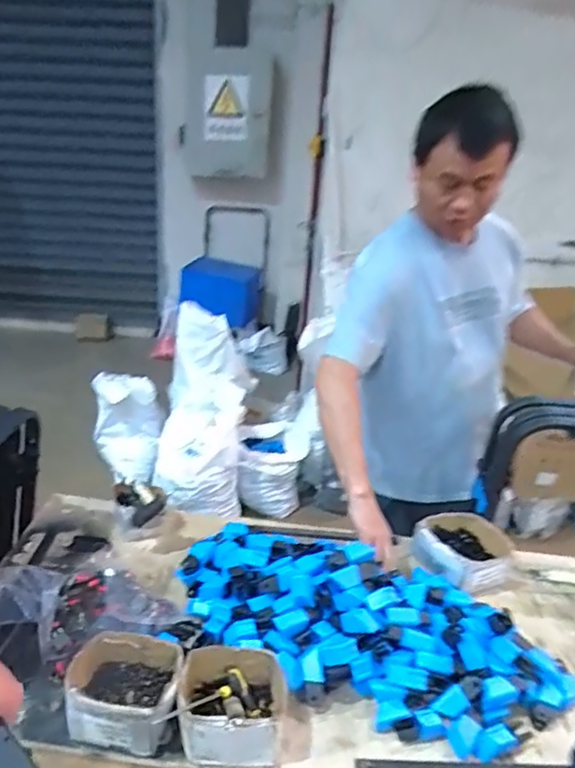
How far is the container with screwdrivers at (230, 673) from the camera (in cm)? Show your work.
Endpoints: (232, 647), (232, 767)
True size ≈ 17.3 cm
Size in the image = 767 − 647 = 120 px
Focal length ≈ 600 px
Distance = focal length × true size ÷ size in the image = 600 × 17.3 ÷ 120 = 86.5 cm
